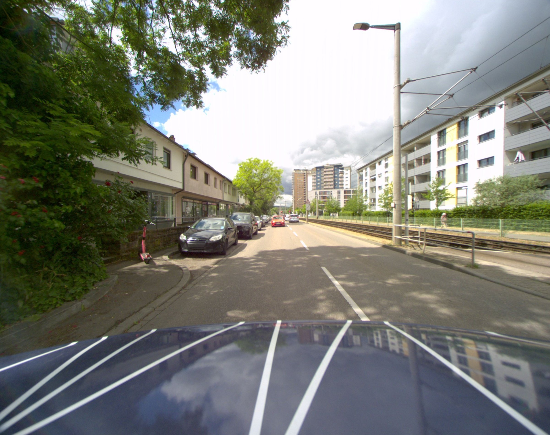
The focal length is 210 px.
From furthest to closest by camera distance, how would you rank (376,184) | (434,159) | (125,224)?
(376,184) > (434,159) > (125,224)

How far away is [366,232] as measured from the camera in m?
19.7

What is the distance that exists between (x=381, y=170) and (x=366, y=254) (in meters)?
43.1

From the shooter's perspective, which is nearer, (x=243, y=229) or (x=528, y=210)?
(x=243, y=229)

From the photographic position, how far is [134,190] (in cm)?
1173

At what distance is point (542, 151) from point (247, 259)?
29378 millimetres

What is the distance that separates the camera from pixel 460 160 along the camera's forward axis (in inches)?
1000

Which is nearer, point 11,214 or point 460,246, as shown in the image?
point 11,214

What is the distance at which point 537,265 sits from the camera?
5.99 metres

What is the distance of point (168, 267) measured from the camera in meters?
6.44

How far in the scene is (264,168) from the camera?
94.2 feet

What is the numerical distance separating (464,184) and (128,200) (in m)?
33.1

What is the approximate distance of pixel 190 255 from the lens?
7.63 metres

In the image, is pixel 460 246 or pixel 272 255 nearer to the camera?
pixel 272 255

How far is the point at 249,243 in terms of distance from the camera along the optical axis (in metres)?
12.5

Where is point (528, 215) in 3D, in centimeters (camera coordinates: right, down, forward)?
(1853, -13, 1482)

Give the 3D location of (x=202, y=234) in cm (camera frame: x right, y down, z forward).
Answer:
(-277, 67, 810)

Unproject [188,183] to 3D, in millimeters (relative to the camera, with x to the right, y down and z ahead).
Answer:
(-7247, -2861, 17680)

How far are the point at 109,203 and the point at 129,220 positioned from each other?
1.34ft

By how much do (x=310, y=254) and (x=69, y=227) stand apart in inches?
288

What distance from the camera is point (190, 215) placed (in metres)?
19.5

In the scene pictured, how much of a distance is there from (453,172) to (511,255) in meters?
23.2

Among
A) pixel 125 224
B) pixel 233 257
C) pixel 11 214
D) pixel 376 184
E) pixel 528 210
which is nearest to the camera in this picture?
pixel 11 214
